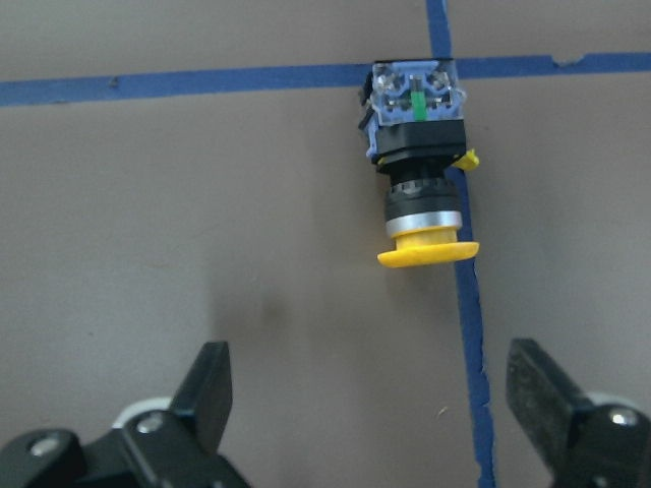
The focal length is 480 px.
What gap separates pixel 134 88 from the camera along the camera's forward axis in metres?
0.190

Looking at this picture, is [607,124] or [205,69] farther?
[607,124]

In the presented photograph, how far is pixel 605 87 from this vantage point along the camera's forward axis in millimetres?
223

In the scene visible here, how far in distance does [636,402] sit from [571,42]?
6.64 inches

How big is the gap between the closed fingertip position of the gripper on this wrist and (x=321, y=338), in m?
0.040

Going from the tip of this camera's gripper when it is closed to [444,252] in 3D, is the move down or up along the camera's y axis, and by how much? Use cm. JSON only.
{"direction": "up", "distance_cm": 3.5}

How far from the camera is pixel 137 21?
192 mm

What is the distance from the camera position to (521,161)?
0.214m

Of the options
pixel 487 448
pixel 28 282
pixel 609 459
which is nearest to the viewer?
pixel 609 459

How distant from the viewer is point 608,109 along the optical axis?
22.3cm

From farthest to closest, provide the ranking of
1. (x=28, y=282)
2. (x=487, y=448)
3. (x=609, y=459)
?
(x=487, y=448) > (x=28, y=282) > (x=609, y=459)

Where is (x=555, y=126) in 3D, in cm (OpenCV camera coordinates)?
(10.2, -5.3, 21.8)

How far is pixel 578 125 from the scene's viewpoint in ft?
0.721

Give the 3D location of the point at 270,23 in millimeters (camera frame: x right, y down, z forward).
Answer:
(-27, -92, 200)

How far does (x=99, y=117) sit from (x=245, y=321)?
0.099m

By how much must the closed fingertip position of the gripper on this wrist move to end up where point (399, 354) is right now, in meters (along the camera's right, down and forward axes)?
(0.016, 0.008, 0.040)

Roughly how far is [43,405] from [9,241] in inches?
2.48

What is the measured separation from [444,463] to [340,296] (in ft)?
0.272

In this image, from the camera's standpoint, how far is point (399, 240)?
0.181 m

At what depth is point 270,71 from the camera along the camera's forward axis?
199 mm

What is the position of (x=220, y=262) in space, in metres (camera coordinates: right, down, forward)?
(-0.046, 0.008, 0.191)

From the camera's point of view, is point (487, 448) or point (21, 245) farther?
point (487, 448)

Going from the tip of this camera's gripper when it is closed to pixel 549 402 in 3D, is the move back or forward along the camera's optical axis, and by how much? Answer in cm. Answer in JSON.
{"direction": "back", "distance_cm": 4.3}

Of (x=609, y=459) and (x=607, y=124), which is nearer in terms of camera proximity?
(x=609, y=459)

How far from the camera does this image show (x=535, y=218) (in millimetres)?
213

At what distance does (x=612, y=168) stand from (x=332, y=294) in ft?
0.473

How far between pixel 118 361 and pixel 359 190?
0.385 ft
